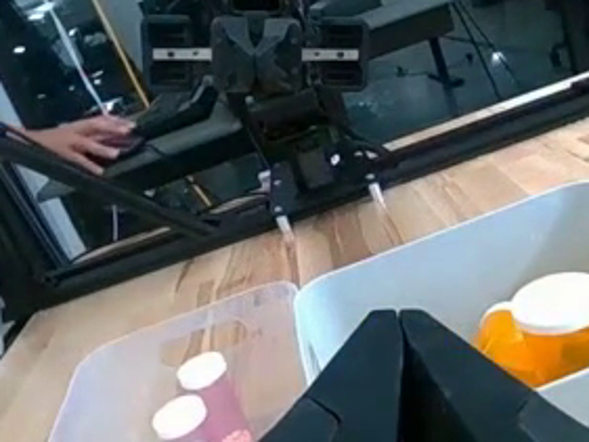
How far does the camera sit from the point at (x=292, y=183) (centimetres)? 79.1
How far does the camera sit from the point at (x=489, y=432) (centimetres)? 6.5
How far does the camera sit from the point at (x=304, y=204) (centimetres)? 75.0
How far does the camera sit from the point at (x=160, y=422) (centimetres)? 35.3
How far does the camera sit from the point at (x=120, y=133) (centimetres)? 118.8
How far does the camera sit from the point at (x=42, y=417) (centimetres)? 54.4
